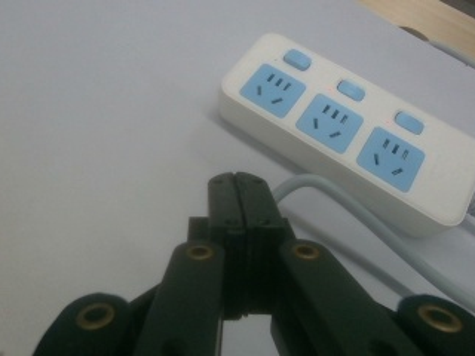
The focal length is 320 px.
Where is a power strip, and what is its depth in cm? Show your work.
Position in the image: (355, 135)
Opposite edges: (232, 70), (469, 202)
Span in the image = √((469 - 232)² + (202 - 70)²) = 271 px
Actual span ≈ 16.5 cm
Distance = focal length × actual span / span in the image = 320 × 16.5 / 271 = 19.5 cm
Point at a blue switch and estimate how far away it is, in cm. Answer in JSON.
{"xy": [349, 88], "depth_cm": 21.7}
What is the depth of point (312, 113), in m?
0.206
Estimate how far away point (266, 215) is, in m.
0.087
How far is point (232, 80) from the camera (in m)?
0.215
